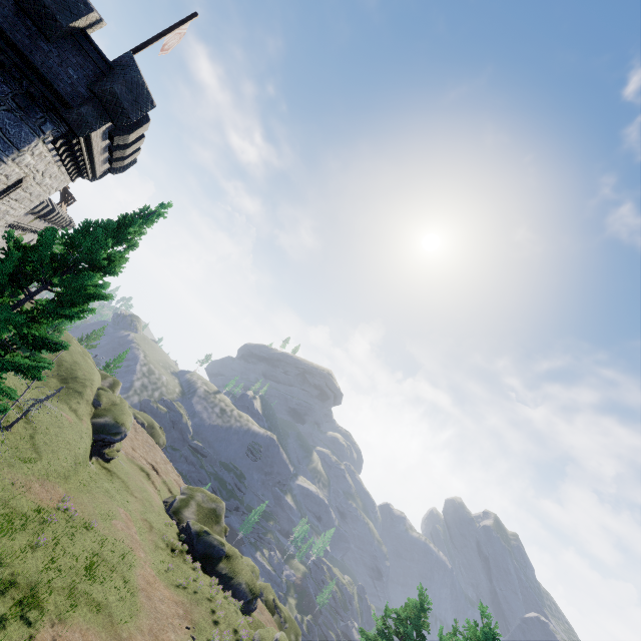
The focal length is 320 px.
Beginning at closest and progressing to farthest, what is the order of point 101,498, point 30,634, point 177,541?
point 30,634, point 101,498, point 177,541

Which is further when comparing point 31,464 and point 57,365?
point 57,365

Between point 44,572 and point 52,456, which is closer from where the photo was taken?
point 44,572

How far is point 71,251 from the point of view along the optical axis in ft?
35.1

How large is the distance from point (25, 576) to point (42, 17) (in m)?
23.6

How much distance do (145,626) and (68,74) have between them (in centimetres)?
2869

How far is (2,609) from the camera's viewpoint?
1369 cm

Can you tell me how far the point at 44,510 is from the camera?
21.4 m

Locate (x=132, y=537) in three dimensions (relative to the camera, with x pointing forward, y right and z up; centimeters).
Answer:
(2816, -1650, -1905)

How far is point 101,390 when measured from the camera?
45.3 metres

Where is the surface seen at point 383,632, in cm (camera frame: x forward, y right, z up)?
(2242, 438, -2183)

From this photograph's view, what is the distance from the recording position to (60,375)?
41.3m

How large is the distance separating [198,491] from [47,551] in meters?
28.5

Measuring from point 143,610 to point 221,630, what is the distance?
21.8 feet

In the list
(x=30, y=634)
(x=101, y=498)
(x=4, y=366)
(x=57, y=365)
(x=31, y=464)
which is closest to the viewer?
(x=4, y=366)

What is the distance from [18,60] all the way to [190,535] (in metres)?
40.9

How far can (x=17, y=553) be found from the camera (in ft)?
54.0

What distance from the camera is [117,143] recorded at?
49.1 ft

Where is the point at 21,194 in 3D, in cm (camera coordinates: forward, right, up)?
(1527, -1425, 599)

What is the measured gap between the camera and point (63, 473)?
25.9 meters

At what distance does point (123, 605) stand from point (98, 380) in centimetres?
3705

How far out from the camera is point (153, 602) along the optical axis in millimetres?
22328

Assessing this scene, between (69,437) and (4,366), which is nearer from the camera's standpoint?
(4,366)
